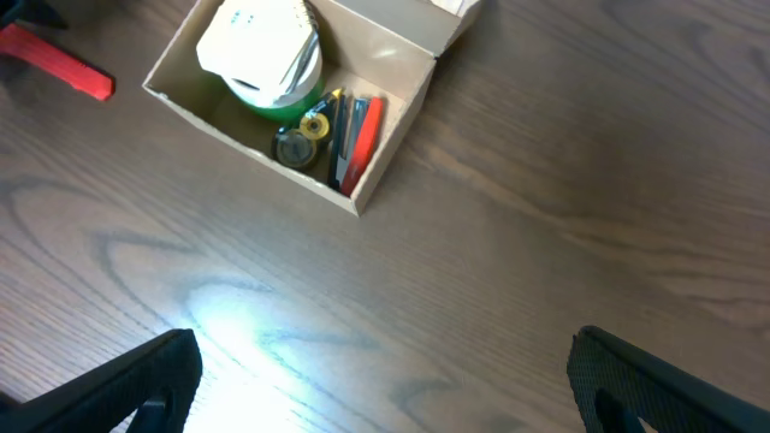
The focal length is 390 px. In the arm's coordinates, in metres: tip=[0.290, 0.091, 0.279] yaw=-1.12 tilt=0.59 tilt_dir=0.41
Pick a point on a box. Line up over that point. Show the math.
Box: pixel (386, 36)
Where the gripper would land: (375, 296)
Gap right in the picture ≈ 0.007 m
Gap up in the picture ≈ 0.214 m
Picture right, in the arm's axes = (cos(yaw), sin(yaw)) = (cos(-1.12), sin(-1.12)) = (0.436, -0.900)
Picture up, in the arm's axes = (-sin(yaw), cos(yaw)) = (0.900, 0.436)
Move = gap right · picture right + gap up · picture up = 0.007 · (0.436, -0.900) + 0.214 · (0.900, 0.436) = (0.196, 0.087) m
Goal = tip + move = (0.290, 0.091) + (0.196, 0.087) = (0.486, 0.178) m
Distance to move = √(0.196² + 0.087²) = 0.214 m
Already lined up (within 0.02 m)? 0.214 ≥ 0.02, so no
